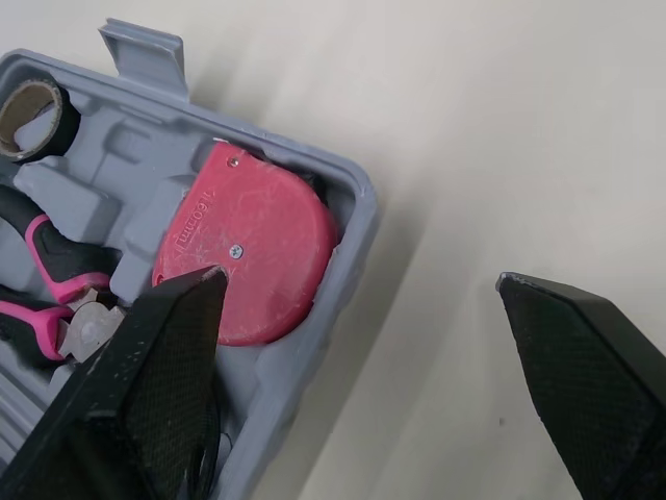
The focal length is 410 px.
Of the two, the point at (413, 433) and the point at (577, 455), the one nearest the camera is the point at (577, 455).
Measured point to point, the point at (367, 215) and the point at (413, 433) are 6.2cm apart.
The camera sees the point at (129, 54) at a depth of 14.1cm.
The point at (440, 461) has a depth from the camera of 10.8cm.
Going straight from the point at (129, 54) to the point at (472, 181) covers 12.4cm.
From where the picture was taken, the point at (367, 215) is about 11.1cm away.
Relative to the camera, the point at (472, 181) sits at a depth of 12.1cm.
